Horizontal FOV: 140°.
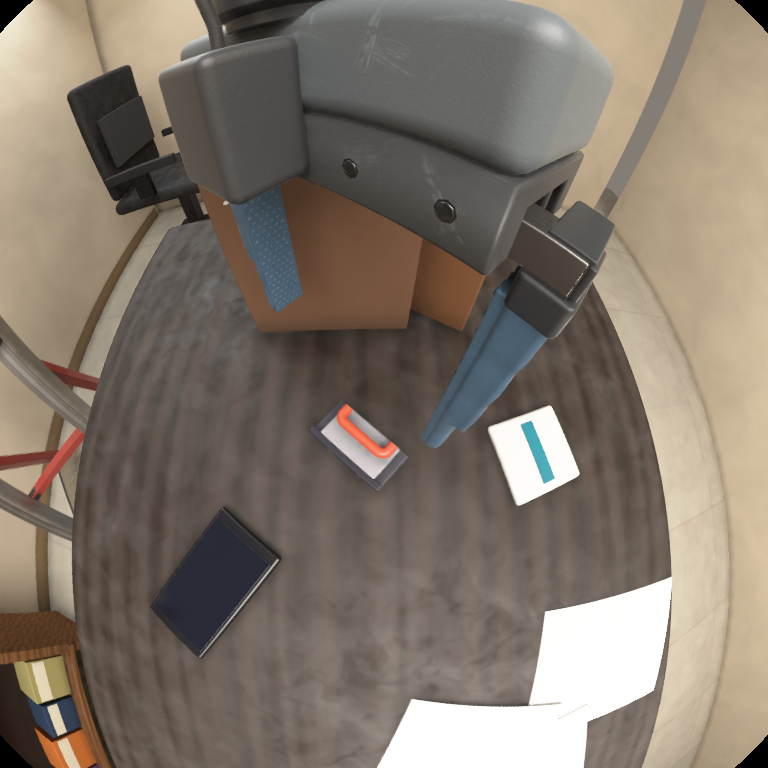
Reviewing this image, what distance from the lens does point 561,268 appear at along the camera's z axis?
49 millimetres

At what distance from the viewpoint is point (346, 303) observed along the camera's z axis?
323mm

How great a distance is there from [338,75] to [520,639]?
39.1 centimetres

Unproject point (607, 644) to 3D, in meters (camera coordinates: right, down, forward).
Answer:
(0.258, 0.301, 0.204)

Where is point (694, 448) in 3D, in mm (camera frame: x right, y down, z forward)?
(1651, 343, 1056)

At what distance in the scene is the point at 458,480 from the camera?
29.6 centimetres

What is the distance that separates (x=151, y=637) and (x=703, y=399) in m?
2.368

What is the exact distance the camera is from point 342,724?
175 millimetres

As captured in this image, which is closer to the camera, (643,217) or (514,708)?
(514,708)

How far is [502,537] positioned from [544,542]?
0.166ft

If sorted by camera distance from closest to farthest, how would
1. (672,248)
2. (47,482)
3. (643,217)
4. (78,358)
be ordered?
1. (47,482)
2. (78,358)
3. (672,248)
4. (643,217)

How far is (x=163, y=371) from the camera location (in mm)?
332

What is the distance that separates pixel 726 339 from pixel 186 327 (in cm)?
226.0

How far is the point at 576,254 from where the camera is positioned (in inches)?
1.79

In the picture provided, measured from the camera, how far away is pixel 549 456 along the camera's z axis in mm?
301

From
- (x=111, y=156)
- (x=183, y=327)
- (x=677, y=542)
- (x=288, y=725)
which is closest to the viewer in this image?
(x=288, y=725)

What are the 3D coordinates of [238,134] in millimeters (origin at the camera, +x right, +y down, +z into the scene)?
(-28, -47, 42)

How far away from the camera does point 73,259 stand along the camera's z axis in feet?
3.145

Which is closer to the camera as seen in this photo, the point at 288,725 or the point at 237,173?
the point at 237,173

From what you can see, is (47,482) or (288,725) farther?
(47,482)

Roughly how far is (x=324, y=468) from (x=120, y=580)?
0.291 meters

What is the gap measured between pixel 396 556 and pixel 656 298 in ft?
7.725

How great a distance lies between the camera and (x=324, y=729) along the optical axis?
0.170 m
